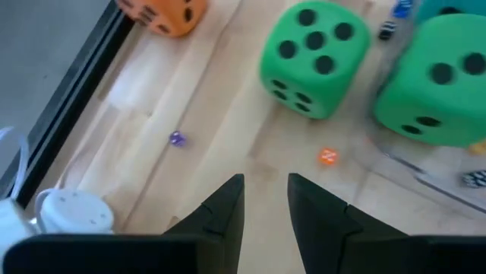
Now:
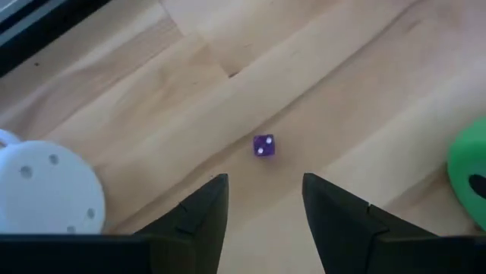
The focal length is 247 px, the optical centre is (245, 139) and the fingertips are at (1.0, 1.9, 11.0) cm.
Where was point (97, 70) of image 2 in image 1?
[87, 149]
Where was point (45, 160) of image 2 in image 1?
[71, 195]
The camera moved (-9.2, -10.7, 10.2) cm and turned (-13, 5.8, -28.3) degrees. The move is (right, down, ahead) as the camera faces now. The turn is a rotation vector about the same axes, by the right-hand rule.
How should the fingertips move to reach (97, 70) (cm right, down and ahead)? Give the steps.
In image 1: (87, 149)
Lens distortion: small
With the camera's turn undone = (87, 149) rotated by (13, -5.8, 28.3) degrees = (71, -1)
Parallax in y = -1 - 70 = -71 px
Pixels from centre = -1 - 139 = -140 px
Depth = (focal length · move down - pixels from centre · move ahead) / parallax = (247 · (-10.7) - (-140) · 10.2) / (-71) = (-2642.9 - (-1428)) / (-71) = -1214.9 / (-71) = 17.1 cm
Right of the camera = (x - centre x) · depth / focal length = (97 - 245) · 17.1 / 247 = -10.2 cm
Down from the camera = (y - centre y) · depth / focal length = (70 - 139) · 17.1 / 247 = -4.8 cm
From the fingertips = (right, down, depth) - fingertips = (-10.2, -4.8, 17.1) - (1.0, 1.9, 11.0) = (-11.2, -6.7, 6.1) cm
If I closed now, would that point be between the fingertips? no
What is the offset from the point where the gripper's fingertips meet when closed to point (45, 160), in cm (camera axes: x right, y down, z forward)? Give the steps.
In image 1: (71, 195)
Lens distortion: small
With the camera's turn undone = (71, 195) rotated by (13, -5.8, 28.3) degrees = (36, 39)
Parallax in y = 39 - 160 = -121 px
Pixels from centre = 39 - 139 = -100 px
Depth = (focal length · move down - pixels from centre · move ahead) / parallax = (247 · (-10.7) - (-100) · 10.2) / (-121) = (-2642.9 - (-1020)) / (-121) = -1622.9 / (-121) = 13.4 cm
Right of the camera ≈ -11.0 cm
Down from the camera ≈ 1.2 cm
From the fingertips = (right, down, depth) - fingertips = (-11.0, 1.2, 13.4) - (1.0, 1.9, 11.0) = (-12.0, -0.7, 2.4) cm
If I closed now, would that point be between the fingertips? no
